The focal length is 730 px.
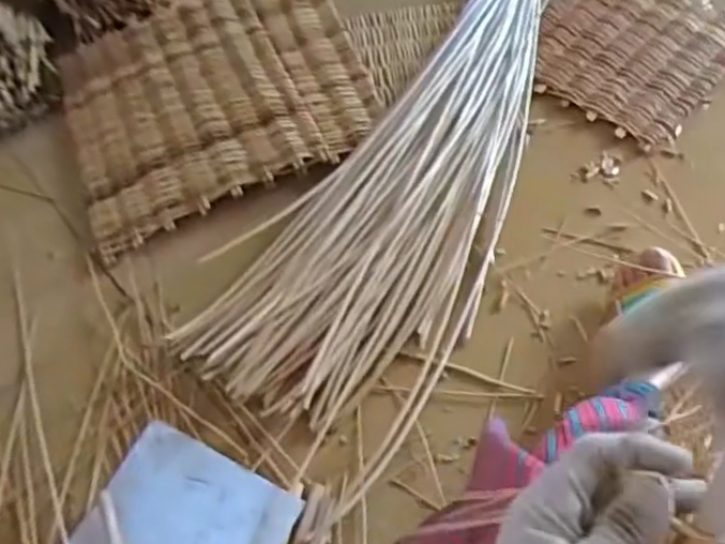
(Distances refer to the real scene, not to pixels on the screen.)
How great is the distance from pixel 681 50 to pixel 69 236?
97.5 cm

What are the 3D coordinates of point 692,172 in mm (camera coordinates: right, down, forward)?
(472, -142, 1039)

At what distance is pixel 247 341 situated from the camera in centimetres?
90.6

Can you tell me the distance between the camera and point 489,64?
1.10m

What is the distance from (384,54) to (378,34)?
0.05m

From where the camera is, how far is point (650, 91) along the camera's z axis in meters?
1.10

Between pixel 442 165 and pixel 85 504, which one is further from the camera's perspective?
pixel 442 165

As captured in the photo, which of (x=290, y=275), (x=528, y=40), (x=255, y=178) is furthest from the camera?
(x=528, y=40)

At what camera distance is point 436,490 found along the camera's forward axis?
0.84 metres

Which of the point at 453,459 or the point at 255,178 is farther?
the point at 255,178

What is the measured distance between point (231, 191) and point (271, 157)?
7.4 cm

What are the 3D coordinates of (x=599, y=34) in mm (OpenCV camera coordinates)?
(380, -381, 1164)

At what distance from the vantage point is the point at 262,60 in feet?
3.77

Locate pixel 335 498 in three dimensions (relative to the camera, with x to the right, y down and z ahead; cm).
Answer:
(-3.0, 25.7, 83.9)

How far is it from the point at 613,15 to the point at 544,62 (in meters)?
0.15

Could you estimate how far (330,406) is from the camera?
885mm

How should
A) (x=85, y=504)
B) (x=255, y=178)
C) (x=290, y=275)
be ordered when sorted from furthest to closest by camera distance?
1. (x=255, y=178)
2. (x=290, y=275)
3. (x=85, y=504)

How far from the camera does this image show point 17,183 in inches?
44.56

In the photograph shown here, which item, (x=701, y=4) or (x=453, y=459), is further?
(x=701, y=4)

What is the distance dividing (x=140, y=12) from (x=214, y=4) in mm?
132

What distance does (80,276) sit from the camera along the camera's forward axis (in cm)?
101.8

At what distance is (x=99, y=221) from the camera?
1.03 m

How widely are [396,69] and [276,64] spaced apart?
0.621 ft
